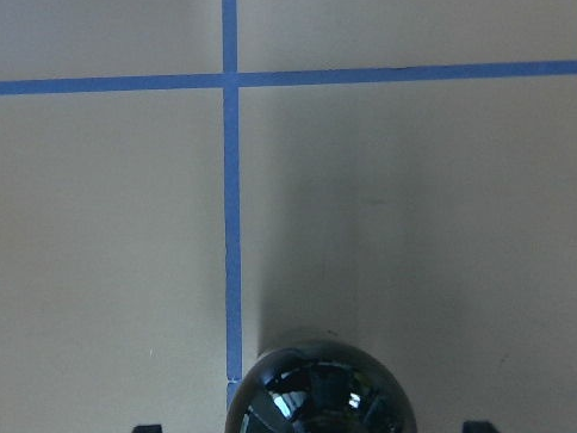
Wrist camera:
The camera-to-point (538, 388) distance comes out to 35 cm.
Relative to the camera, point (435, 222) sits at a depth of 36 cm.
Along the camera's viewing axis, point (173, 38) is 38 cm out.
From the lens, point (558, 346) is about 35 cm away.
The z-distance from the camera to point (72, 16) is 38 cm.
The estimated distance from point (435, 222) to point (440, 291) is 4 cm.
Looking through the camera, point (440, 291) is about 36 cm away.
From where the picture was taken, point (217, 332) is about 35 cm away.
